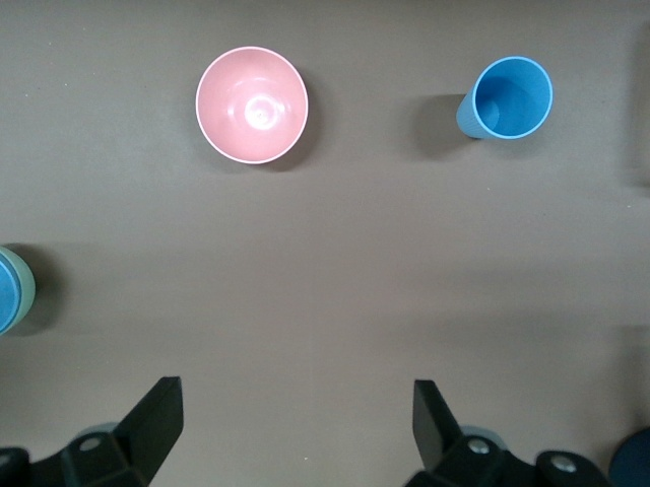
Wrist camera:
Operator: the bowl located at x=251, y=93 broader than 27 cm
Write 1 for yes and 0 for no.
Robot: 0
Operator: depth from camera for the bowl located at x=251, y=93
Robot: 50.3 cm
